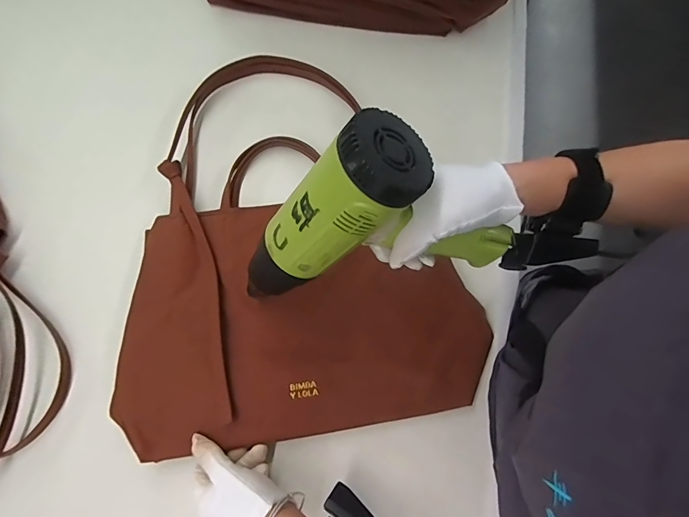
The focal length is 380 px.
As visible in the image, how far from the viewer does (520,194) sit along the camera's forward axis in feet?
1.00

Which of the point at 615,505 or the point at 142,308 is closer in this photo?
the point at 615,505

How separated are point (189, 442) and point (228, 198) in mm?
300

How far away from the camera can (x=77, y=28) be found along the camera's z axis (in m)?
0.62

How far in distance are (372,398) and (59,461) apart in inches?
16.92

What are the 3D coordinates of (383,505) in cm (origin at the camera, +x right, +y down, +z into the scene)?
(4.5, 28.3, 43.9)

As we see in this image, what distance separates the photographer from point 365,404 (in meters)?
0.44

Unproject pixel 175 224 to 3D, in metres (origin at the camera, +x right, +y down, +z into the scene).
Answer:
(-0.223, -0.045, 0.503)

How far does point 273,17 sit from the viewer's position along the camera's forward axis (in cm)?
60.2

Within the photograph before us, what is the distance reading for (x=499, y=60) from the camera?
56.5cm

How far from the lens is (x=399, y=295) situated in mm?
457

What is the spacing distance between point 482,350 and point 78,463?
553 mm

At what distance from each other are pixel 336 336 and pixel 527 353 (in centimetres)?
21.2

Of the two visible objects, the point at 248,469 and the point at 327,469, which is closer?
the point at 248,469

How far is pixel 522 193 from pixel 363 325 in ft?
0.77

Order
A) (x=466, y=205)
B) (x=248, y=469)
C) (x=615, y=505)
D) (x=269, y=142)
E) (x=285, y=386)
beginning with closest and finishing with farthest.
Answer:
1. (x=615, y=505)
2. (x=466, y=205)
3. (x=248, y=469)
4. (x=285, y=386)
5. (x=269, y=142)

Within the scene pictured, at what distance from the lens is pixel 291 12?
0.60 meters

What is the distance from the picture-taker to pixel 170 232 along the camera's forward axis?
0.50 meters

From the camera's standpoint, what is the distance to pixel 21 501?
462 mm

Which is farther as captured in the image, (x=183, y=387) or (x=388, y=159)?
(x=183, y=387)

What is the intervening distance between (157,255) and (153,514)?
0.35 meters

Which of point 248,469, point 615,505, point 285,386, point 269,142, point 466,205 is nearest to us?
point 615,505

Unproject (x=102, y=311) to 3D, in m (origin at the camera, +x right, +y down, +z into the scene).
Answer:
(-0.348, 0.077, 0.549)
